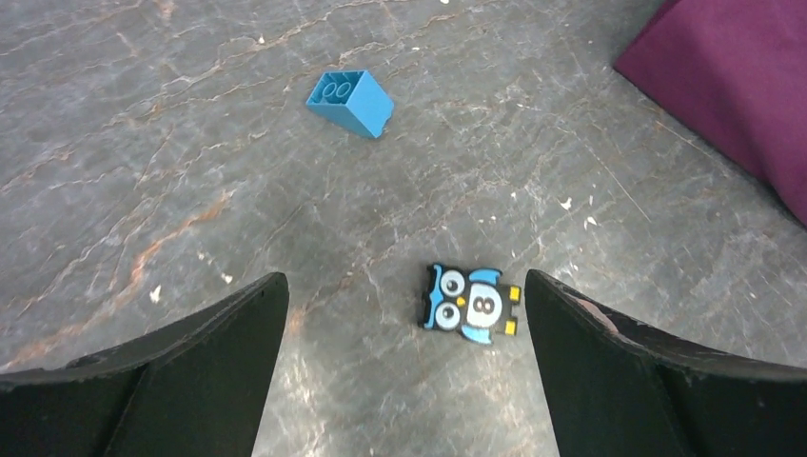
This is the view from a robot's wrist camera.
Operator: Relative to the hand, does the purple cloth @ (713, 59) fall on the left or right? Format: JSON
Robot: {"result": "right"}
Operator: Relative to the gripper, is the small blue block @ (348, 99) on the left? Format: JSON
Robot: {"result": true}
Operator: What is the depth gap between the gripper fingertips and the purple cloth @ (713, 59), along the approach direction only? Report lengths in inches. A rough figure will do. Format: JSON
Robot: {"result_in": 8}
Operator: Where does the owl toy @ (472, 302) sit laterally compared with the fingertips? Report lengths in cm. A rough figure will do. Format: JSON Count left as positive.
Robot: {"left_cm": -5}
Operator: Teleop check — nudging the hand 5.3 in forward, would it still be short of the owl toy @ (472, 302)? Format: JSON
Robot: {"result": false}
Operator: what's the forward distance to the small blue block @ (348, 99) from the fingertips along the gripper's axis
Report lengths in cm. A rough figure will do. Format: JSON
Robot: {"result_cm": 17}
